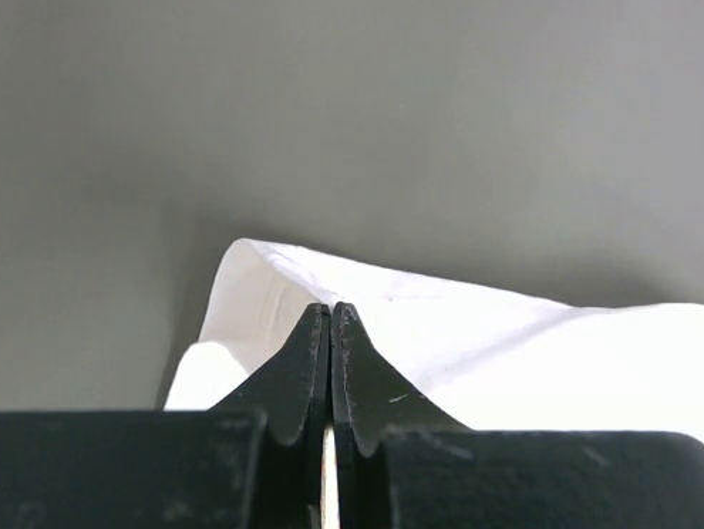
Work out whether pixel column 470, row 415 or pixel column 265, row 31 is the more distant one. Use a full sentence.
Answer: Checking pixel column 470, row 415 against pixel column 265, row 31, the farther from the camera turns out to be pixel column 470, row 415.
what is distance between pixel column 357, row 138 and pixel column 54, row 84
Use a full sentence.
Answer: A string stretched from pixel column 357, row 138 to pixel column 54, row 84 would measure 0.109m.
Which object, pixel column 54, row 84 or pixel column 357, row 138, has more distance to the camera? Use a full sentence.
Answer: Out of pixel column 54, row 84 and pixel column 357, row 138, the one further from the camera is pixel column 357, row 138.
In this picture, how far from the camera is pixel column 460, row 279? Tell me briefly.
Answer: From the lens, pixel column 460, row 279 is about 0.255m away.
how far away is pixel column 457, row 394 from the camera in this shot
Tell me briefly.
Answer: The scene depth at pixel column 457, row 394 is 0.260m.
